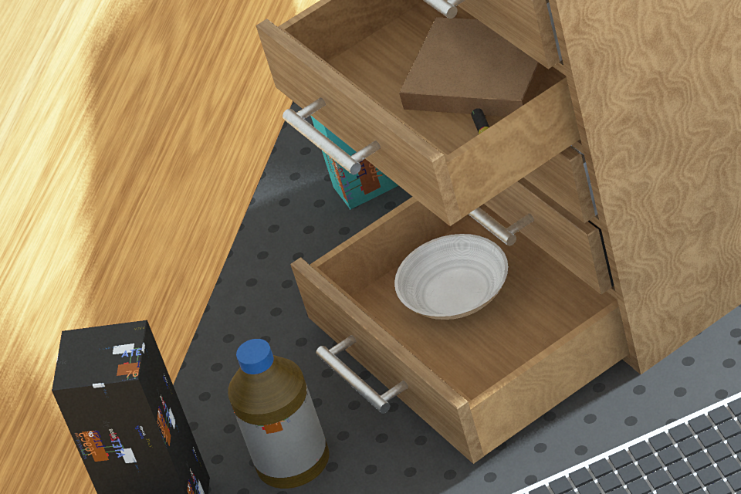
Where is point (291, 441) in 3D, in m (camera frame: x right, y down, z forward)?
(-0.069, 0.170, 2.420)

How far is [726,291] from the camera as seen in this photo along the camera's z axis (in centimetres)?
247.7

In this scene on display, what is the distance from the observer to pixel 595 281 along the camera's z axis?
2397 mm

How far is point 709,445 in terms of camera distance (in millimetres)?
2365

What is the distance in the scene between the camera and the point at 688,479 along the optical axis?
2.341m

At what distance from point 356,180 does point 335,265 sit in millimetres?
149

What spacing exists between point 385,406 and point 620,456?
21.3cm

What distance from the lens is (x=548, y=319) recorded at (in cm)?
251.9

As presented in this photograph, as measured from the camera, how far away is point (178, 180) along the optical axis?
10.182ft

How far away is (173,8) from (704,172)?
0.883 meters

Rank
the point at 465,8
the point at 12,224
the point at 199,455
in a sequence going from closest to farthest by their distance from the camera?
the point at 465,8, the point at 199,455, the point at 12,224

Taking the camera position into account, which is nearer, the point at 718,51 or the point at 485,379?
the point at 718,51

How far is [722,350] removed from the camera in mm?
2462

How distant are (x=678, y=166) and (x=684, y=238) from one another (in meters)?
0.080

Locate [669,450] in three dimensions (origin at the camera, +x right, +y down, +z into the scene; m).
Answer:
(0.256, 0.174, 2.369)

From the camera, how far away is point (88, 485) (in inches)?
114.64

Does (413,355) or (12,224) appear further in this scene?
(12,224)

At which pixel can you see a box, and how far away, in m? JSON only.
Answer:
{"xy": [470, 71], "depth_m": 2.350}
